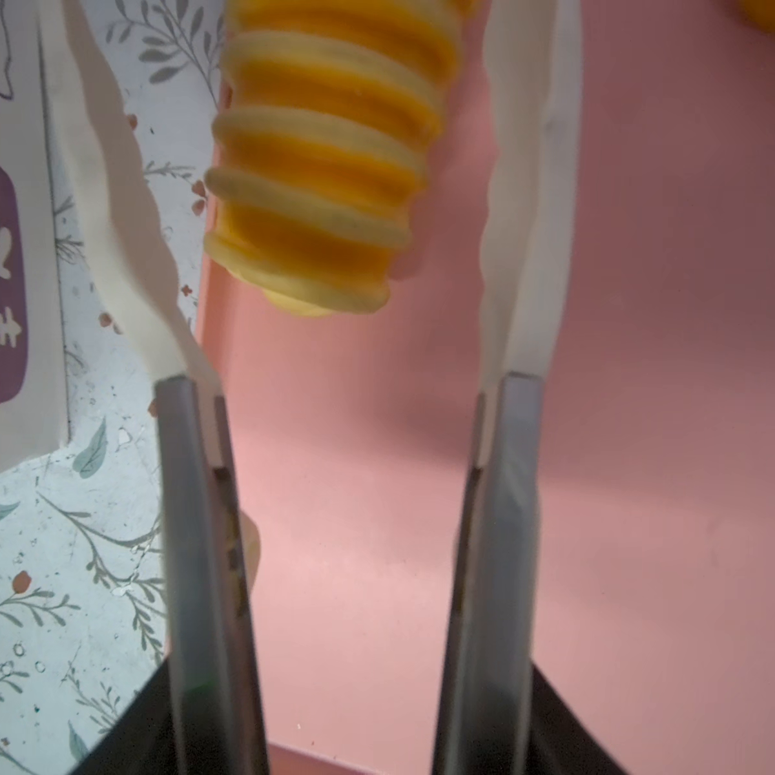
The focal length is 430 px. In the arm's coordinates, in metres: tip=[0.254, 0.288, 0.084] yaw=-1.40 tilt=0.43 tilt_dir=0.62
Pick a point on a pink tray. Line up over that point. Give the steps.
Pink tray: pixel (755, 636)
Going straight down, the gripper lands at: (377, 511)
Error right in the image ≈ 0.125 m
Error up in the image ≈ -0.034 m
Image right, in the arm's axes = (cos(yaw), sin(yaw)) = (cos(-1.40), sin(-1.40)) = (0.170, -0.985)
Image up, in the arm's axes = (-sin(yaw), cos(yaw)) = (0.985, 0.170)
Move = error right × image right + error up × image up = 0.125 × (0.170, -0.985) + (-0.034) × (0.985, 0.170) = (-0.012, -0.129) m
Target = tip + move = (0.254, 0.288) + (-0.012, -0.129) = (0.242, 0.159) m
Distance to move = √((-0.012)² + (-0.129)²) = 0.130 m
Already lined up (within 0.02 m)? 0.130 ≥ 0.02, so no
